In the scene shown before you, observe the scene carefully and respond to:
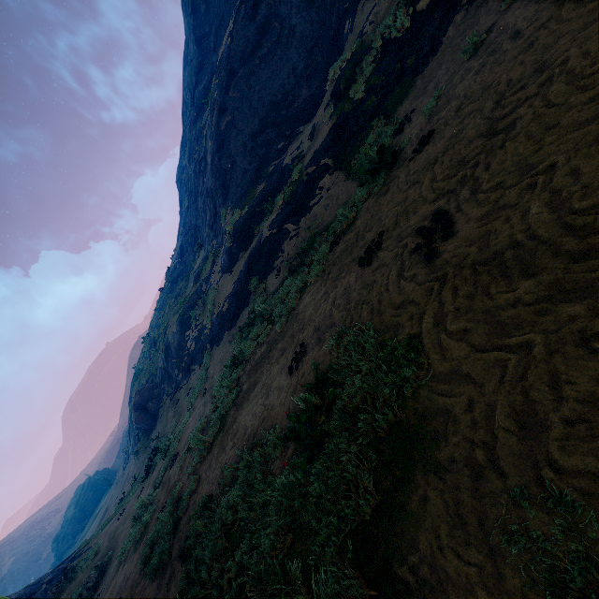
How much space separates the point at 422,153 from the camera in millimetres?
6250

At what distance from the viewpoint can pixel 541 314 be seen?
222 cm

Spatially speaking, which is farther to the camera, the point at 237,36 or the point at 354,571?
the point at 237,36

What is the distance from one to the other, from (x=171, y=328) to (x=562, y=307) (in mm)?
27196

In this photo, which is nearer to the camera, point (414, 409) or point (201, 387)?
point (414, 409)

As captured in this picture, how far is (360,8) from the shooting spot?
13.3 metres

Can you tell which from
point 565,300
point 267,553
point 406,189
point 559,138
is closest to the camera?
point 565,300

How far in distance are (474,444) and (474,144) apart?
4.36 metres

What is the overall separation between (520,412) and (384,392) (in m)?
1.32

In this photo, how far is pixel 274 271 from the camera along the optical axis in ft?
43.2

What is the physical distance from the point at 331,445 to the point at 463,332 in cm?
187

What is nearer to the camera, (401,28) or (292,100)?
(401,28)

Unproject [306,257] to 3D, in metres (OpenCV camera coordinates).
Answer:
(0.24, -1.44, 10.34)

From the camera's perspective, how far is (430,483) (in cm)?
226

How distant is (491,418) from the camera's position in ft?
7.02

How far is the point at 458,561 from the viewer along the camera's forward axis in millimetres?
1840

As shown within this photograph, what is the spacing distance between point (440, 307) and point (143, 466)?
1001 inches

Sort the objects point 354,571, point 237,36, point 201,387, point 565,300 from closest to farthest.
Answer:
point 565,300 → point 354,571 → point 201,387 → point 237,36

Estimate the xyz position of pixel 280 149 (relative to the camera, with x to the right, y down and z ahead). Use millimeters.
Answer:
(-1058, -8284, 16516)

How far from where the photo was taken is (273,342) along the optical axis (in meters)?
8.52

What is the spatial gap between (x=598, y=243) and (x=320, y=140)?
12017mm

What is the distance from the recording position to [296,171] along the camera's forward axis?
13.2 meters

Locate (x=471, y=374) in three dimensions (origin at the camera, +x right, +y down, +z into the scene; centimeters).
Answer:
(141, 62, 247)
